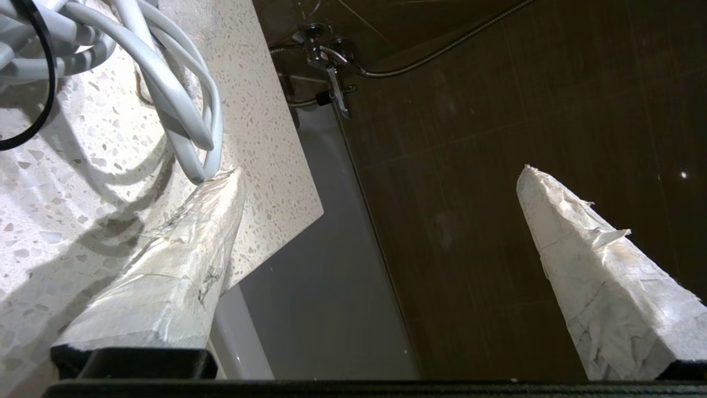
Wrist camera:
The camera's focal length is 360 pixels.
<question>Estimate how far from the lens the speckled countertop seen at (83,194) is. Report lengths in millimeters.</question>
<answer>137 millimeters</answer>
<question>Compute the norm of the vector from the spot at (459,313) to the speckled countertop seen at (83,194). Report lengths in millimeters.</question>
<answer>1263 millimeters</answer>
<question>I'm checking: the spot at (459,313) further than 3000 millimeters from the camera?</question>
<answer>no</answer>
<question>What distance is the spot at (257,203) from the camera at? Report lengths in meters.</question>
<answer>0.242 meters</answer>
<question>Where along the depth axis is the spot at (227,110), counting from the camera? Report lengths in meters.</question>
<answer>0.235 meters</answer>
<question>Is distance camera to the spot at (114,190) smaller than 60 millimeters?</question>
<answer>no</answer>
